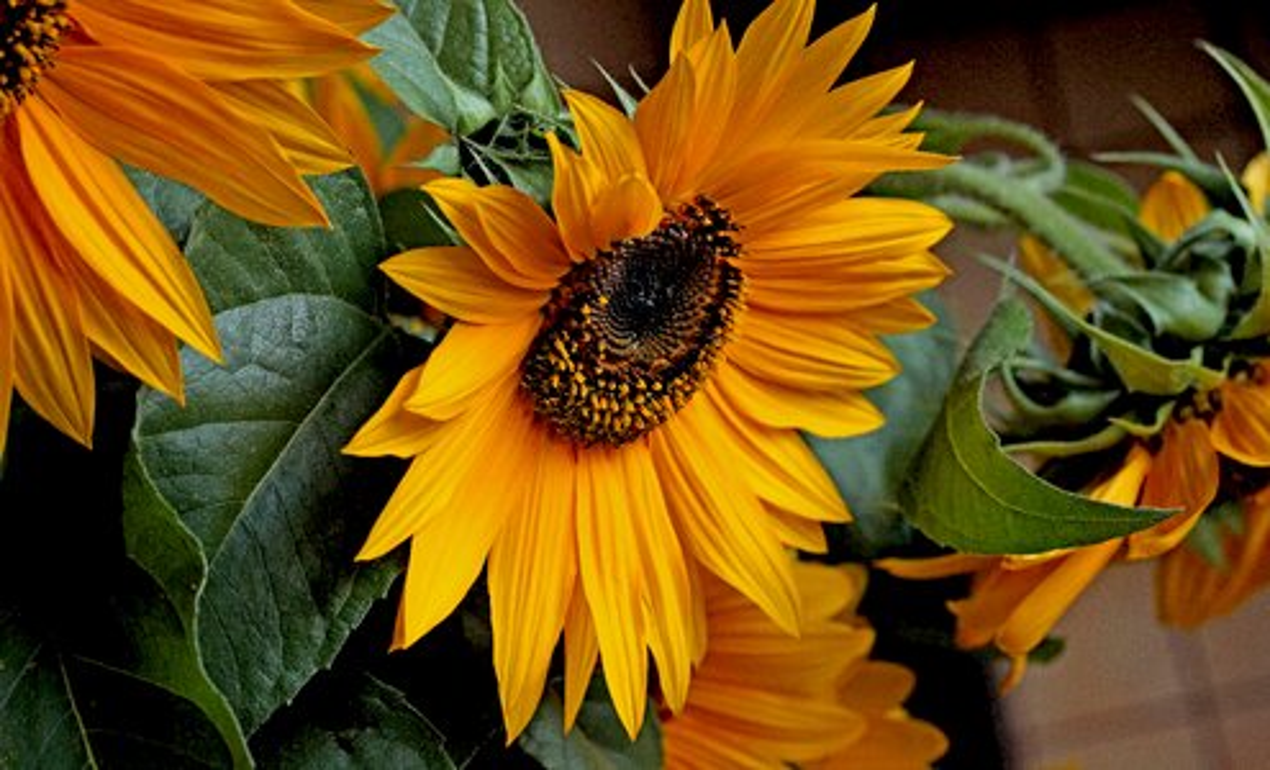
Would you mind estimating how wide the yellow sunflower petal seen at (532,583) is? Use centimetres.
1.7cm.

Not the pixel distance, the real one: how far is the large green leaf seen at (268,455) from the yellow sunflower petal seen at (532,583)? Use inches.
2.5in.

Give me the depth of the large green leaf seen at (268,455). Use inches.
24.3in.

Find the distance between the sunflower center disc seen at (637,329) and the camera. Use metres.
0.683m.

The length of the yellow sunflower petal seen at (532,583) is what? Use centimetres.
6.0cm.

